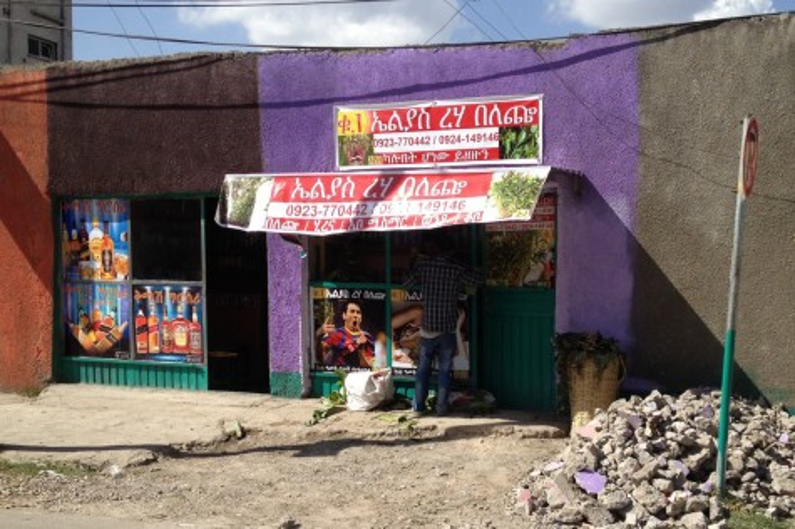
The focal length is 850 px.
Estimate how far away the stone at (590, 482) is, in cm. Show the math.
Edges: (575, 481), (606, 481)
Actual size ≈ 22.5 cm
Apparent size = 606 − 575 = 31 px
Depth = focal length × actual size / apparent size = 850 × 22.5 / 31 = 616.9 cm
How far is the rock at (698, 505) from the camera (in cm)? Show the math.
Edges: (685, 504), (708, 504)
Actual size ≈ 15.2 cm
Apparent size = 708 − 685 = 23 px
Depth = focal length × actual size / apparent size = 850 × 15.2 / 23 = 561.7 cm
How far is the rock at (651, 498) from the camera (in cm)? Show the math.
Edges: (635, 487), (663, 509)
Actual size ≈ 24.6 cm
Apparent size = √((663 − 635)² + (509 − 487)²) = 36 px
Depth = focal length × actual size / apparent size = 850 × 24.6 / 36 = 580.8 cm
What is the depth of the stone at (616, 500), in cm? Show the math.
Edges: (598, 499), (630, 499)
Actual size ≈ 21.9 cm
Apparent size = 630 − 598 = 32 px
Depth = focal length × actual size / apparent size = 850 × 21.9 / 32 = 581.7 cm
